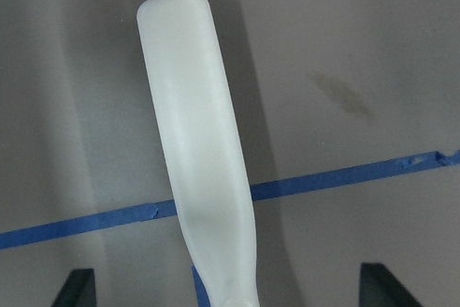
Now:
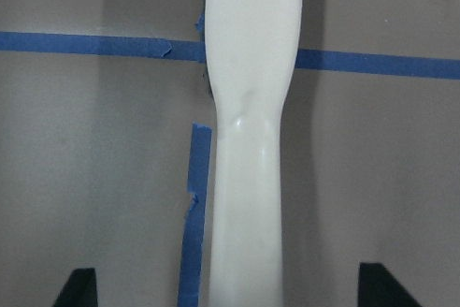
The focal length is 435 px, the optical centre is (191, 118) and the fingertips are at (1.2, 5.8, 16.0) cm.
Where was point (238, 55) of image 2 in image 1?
[214, 251]
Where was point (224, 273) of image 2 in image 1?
out of view
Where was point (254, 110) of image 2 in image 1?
[236, 297]
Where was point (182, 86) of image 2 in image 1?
[175, 238]
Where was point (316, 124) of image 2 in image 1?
[288, 243]
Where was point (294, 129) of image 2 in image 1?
[270, 251]
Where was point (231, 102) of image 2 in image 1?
[217, 291]
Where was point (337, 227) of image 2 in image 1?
out of view
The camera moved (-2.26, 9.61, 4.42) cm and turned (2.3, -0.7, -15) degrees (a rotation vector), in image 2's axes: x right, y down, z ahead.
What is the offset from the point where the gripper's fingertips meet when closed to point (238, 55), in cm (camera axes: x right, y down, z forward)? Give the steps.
In image 1: (214, 251)
Lens distortion: small
Without the rotation = (214, 251) rotated by (-2.3, 0.7, 15) degrees = (182, 272)
Shift in y = 272 - 55 = 217 px
Pixels from centre = 272 - 118 = 154 px
Depth = (focal length * move down - pixels from centre * move ahead) / shift = (435 * 9.61 - 154 * 4.42) / 217 = (4180.35 - 680.68) / 217 = 3499.67 / 217 = 16.1 cm
Right of the camera = (x - centre x) * depth / focal length = (238 - 191) * 16.1 / 435 = 1.7 cm
Down from the camera = (y - centre y) * depth / focal length = (55 - 118) * 16.1 / 435 = -2.3 cm
From the fingertips = (right, down, depth) - fingertips = (1.7, -2.3, 16.1) - (1.2, 5.8, 16.0) = (0.5, -8.1, 0.1) cm
Between the fingers? no
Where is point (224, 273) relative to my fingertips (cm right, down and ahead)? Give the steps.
In image 1: out of view, so can't triangulate
Estimated depth: about 16.5 cm
Right of the camera = (x - centre x) * depth / focal length = (224 - 191) * 16.5 / 435 = 1.3 cm
Down from the camera = (y - centre y) * depth / focal length = (273 - 118) * 16.5 / 435 = 5.9 cm
From the fingertips = (right, down, depth) - fingertips = (1.3, 5.9, 16.5) - (1.2, 5.8, 16.0) = (0.1, 0.1, 0.5) cm
Between the fingers? yes
